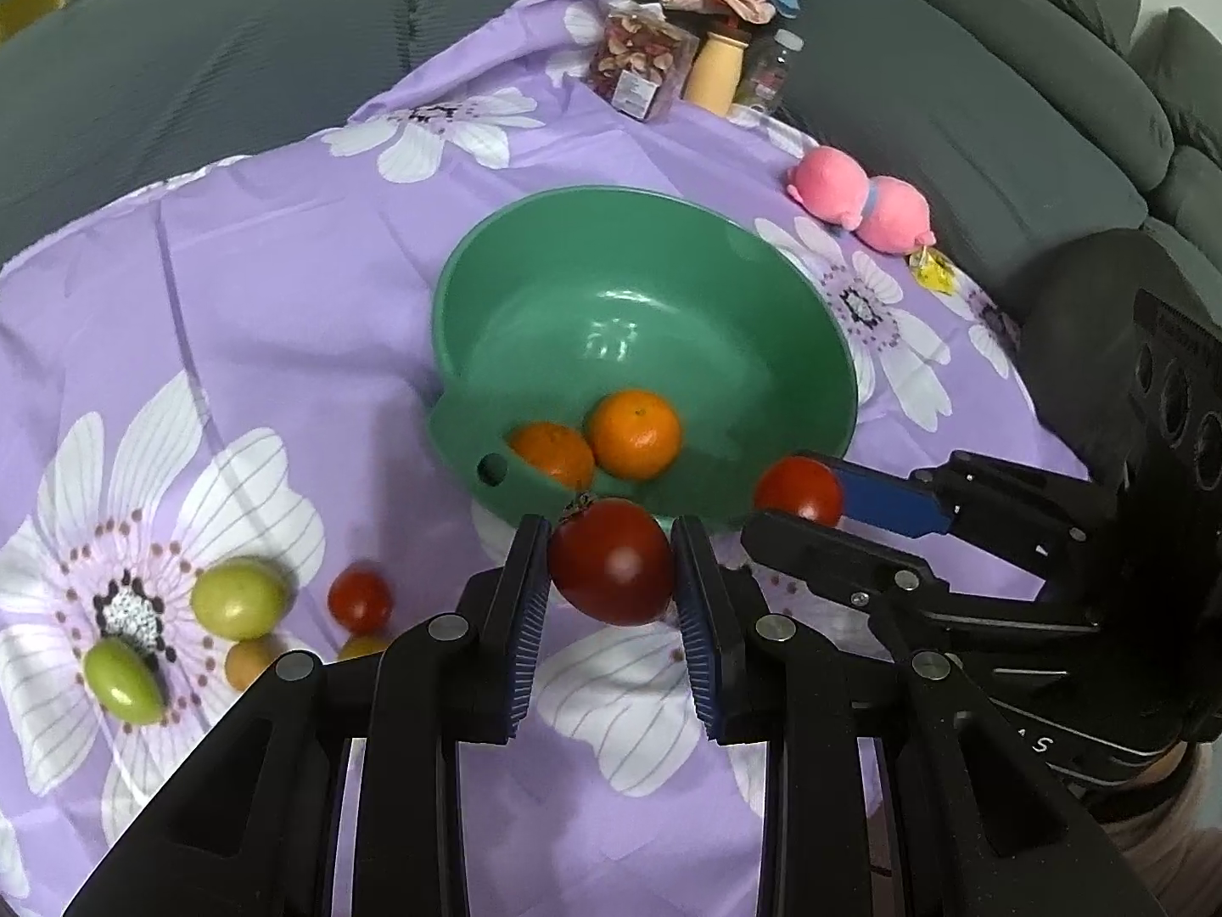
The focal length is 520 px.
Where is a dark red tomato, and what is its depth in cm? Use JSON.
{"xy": [608, 561], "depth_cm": 10.5}
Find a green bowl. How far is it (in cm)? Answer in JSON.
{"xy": [532, 255], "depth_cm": 28.4}
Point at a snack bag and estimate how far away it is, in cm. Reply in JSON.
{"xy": [636, 67], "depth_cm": 50.2}
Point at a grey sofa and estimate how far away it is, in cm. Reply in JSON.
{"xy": [999, 67], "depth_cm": 51.0}
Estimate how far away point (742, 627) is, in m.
0.079
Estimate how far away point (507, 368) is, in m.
0.279
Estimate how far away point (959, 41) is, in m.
0.529
